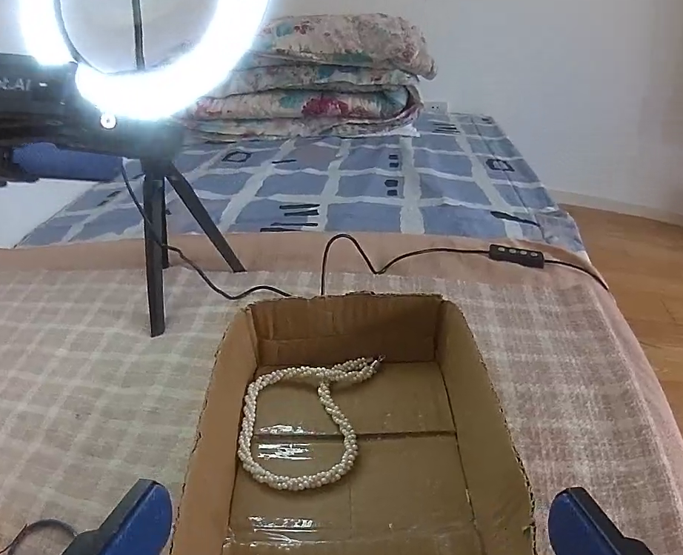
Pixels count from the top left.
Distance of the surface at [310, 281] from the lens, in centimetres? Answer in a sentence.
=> The surface at [310, 281] lies at roughly 49.3 centimeters from the camera.
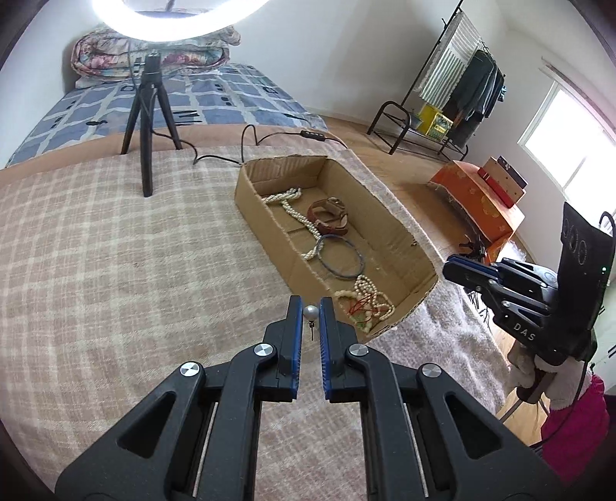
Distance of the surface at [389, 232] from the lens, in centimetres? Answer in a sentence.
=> The surface at [389, 232] lies at roughly 33.7 centimeters from the camera.
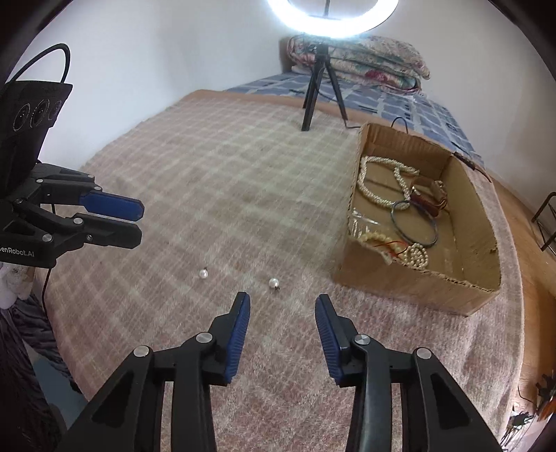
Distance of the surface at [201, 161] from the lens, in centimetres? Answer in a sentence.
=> The surface at [201, 161] lies at roughly 31.3 centimeters from the camera.
